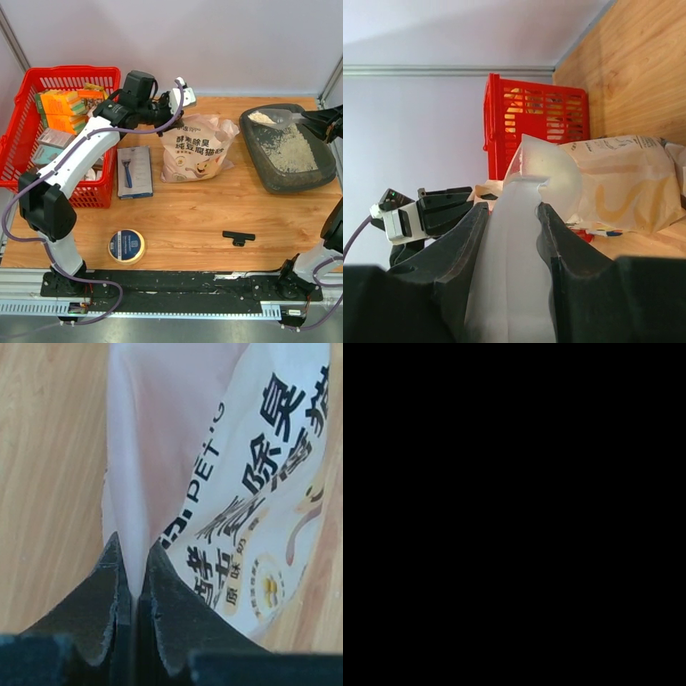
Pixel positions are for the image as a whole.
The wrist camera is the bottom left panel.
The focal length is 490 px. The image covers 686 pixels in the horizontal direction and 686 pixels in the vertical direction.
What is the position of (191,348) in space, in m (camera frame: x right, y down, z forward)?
(0.006, -0.049, 0.144)

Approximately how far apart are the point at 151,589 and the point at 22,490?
34.9 cm

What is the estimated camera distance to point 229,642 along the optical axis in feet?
0.257

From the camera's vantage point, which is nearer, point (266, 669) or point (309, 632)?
point (266, 669)

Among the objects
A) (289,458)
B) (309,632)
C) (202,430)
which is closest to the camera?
(202,430)

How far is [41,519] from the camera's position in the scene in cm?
41.9

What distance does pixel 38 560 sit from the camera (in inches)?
16.37

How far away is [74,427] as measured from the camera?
1.386 ft

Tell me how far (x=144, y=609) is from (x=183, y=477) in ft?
0.196

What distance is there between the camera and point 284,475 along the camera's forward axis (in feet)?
0.680

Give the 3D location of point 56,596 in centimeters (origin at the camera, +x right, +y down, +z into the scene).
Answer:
(-9.7, 6.8, 41.0)

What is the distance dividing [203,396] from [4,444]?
0.329 m

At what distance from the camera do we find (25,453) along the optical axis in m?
0.427

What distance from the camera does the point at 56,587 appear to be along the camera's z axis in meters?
0.411

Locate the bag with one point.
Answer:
(228,436)

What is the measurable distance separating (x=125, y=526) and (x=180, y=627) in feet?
0.141

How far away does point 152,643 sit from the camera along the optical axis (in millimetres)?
74
